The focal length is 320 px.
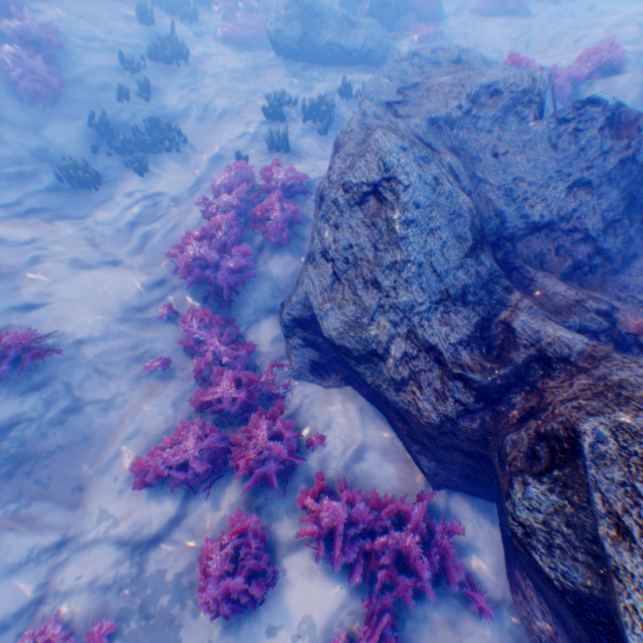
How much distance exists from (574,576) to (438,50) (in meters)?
10.9

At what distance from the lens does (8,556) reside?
189 inches

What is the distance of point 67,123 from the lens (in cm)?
980

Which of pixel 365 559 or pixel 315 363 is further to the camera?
pixel 315 363

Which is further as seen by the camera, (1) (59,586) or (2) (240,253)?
(2) (240,253)

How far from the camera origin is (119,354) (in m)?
6.69

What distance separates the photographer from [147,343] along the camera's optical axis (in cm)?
697

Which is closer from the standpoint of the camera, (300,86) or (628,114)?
(628,114)

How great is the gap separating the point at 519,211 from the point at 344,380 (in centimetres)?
442

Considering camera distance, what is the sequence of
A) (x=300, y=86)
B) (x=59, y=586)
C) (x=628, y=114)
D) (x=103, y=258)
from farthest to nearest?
(x=300, y=86)
(x=103, y=258)
(x=628, y=114)
(x=59, y=586)

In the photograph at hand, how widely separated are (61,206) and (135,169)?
227 centimetres

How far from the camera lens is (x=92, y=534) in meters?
5.16

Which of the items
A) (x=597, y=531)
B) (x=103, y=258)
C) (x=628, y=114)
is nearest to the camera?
(x=597, y=531)

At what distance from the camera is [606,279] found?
18.1 feet

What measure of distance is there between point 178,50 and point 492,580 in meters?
17.0

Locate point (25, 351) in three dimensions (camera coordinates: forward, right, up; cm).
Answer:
(596, -548, -55)

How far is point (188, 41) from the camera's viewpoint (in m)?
13.0

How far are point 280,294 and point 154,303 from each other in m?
3.00

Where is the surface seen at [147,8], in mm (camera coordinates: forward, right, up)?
(12078, -6549, 11757)

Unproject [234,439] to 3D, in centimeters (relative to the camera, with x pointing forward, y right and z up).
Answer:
(556, -150, -204)

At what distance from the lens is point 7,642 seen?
4.48m

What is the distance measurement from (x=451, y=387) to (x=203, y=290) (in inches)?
241

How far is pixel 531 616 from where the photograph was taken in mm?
4148
